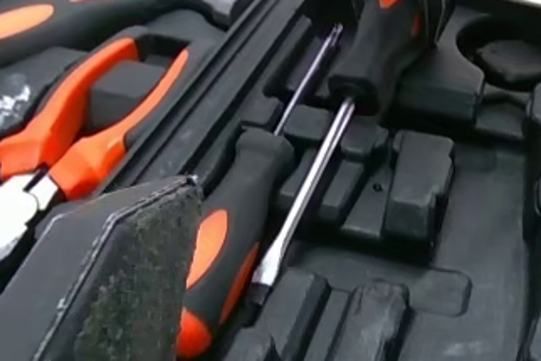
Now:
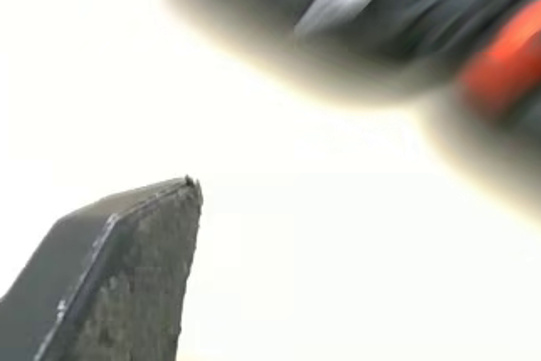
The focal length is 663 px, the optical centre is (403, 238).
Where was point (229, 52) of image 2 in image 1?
out of view
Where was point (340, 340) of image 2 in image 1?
out of view
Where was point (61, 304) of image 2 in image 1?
on the gripper
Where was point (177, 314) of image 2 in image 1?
on the gripper
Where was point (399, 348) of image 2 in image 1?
out of view
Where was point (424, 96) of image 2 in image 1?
out of view
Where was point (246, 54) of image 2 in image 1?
out of view
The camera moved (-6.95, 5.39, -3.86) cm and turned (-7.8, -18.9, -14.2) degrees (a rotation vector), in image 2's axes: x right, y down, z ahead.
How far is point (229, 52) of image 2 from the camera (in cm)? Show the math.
Match in image 1: out of view, so can't triangulate
Estimated depth ≈ 28.5 cm
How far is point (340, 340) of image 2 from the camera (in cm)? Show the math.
Match in image 1: out of view, so can't triangulate
Estimated depth ≈ 20.4 cm
